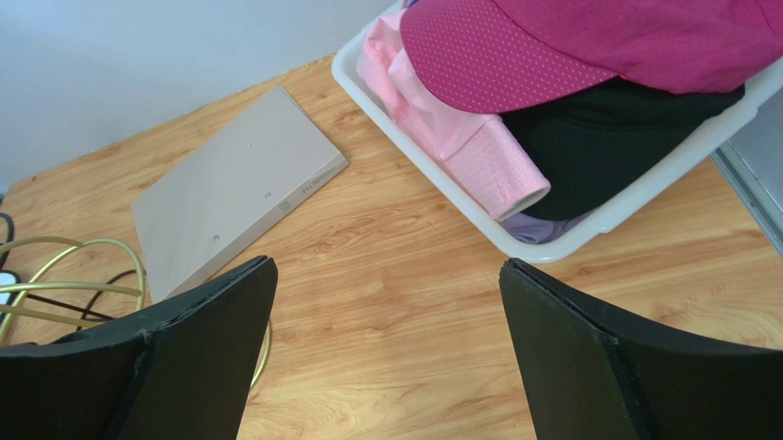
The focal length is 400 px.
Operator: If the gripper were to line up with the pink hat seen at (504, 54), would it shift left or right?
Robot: right
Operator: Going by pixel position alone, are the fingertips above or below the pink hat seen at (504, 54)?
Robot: below
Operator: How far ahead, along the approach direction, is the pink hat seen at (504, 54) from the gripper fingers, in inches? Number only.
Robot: 6.8
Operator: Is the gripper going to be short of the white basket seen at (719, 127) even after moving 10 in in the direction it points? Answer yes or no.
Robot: no
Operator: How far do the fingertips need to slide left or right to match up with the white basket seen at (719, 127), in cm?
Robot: 23.9 to the right
